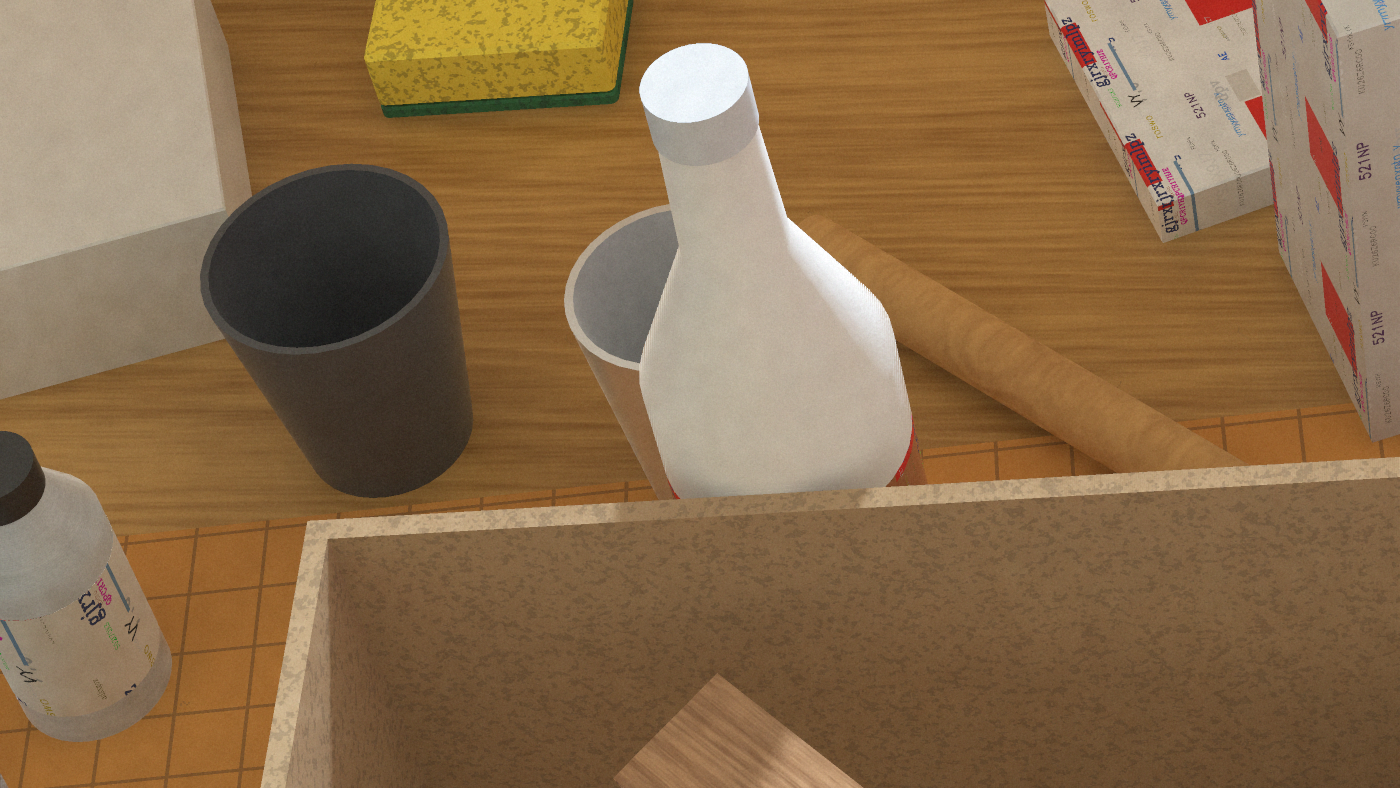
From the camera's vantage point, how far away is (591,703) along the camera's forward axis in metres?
1.20

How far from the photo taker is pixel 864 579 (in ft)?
3.76

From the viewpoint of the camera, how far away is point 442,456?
1379 mm

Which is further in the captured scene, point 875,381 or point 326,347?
point 326,347

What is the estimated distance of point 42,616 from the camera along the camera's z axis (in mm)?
1284

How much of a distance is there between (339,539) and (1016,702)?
0.696 ft

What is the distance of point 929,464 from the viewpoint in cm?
134.6

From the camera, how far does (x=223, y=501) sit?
139.6cm

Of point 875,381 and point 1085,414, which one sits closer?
point 875,381

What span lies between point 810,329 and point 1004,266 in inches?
12.05

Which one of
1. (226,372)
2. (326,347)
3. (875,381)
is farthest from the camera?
(226,372)

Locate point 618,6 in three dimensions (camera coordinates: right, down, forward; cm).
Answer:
(-3.1, -14.9, 149.7)

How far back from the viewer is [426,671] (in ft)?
3.93

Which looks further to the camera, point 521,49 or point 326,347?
point 521,49

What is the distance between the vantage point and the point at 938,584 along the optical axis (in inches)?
45.04

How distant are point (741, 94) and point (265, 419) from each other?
1.363ft

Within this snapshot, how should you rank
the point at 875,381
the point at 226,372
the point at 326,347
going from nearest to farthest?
the point at 875,381 < the point at 326,347 < the point at 226,372

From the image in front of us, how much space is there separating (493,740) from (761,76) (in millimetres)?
360

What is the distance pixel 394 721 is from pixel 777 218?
22.5cm

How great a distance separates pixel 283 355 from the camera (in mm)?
1308

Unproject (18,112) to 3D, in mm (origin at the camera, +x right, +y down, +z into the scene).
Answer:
(-254, -105, 1452)

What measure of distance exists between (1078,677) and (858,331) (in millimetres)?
136

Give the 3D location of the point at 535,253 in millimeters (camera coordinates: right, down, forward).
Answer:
(-61, -52, 1447)
